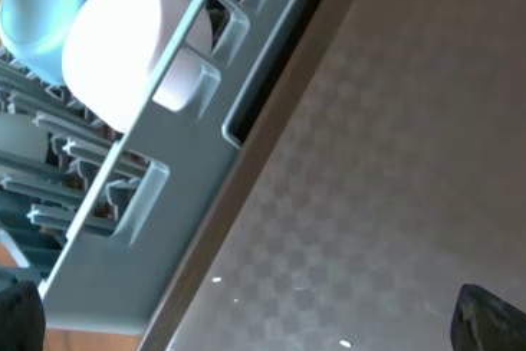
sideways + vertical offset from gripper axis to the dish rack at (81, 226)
You'd move 96mm to the left and 82mm down.
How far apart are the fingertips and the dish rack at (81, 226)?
It's 204mm.
